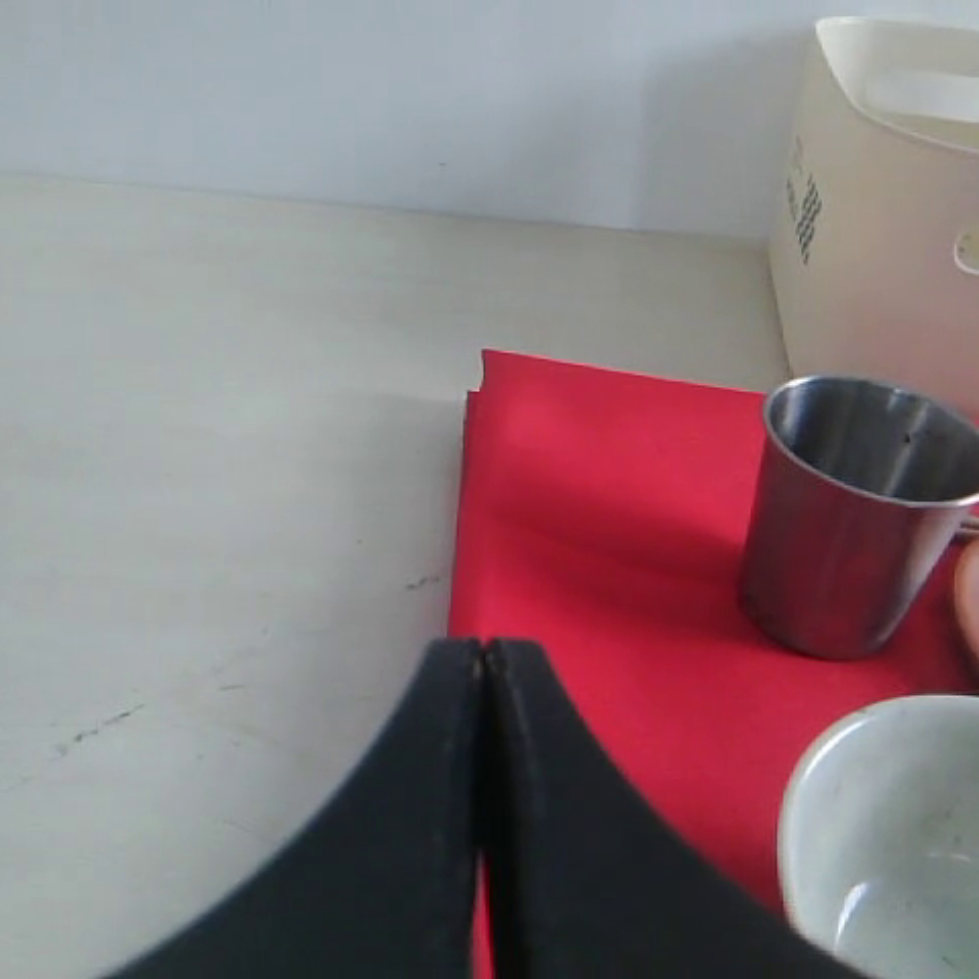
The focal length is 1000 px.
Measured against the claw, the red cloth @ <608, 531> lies right.
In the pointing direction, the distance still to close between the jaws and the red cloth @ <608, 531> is 0.26 meters.
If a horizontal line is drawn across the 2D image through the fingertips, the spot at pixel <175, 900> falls below it.
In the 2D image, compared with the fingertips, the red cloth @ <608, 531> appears higher.
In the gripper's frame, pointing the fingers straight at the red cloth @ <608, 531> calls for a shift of 0.05 meters right and 0.10 meters down.
